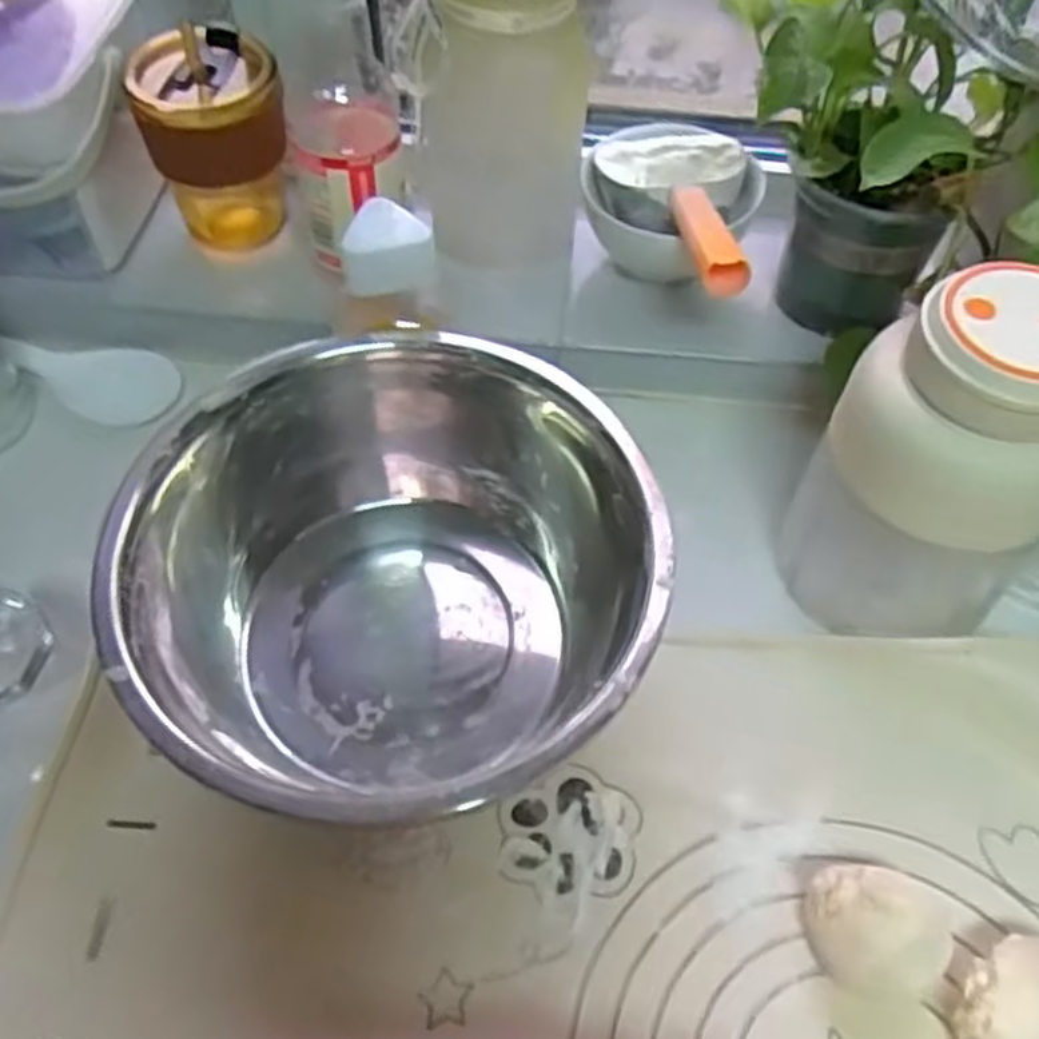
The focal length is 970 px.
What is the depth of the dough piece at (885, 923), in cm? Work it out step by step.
Edge pixels: (804, 931), (950, 931)
True size ~ 6.3 cm
Apparent size = 950 - 804 = 146 px
Depth = focal length * true size / apparent size = 970 * 6.3 / 146 = 41.9 cm
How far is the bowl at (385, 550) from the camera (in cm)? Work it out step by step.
Edge pixels: (92, 578), (673, 578)
True size ~ 28.7 cm
Apparent size = 673 - 92 = 581 px
Depth = focal length * true size / apparent size = 970 * 28.7 / 581 = 47.9 cm
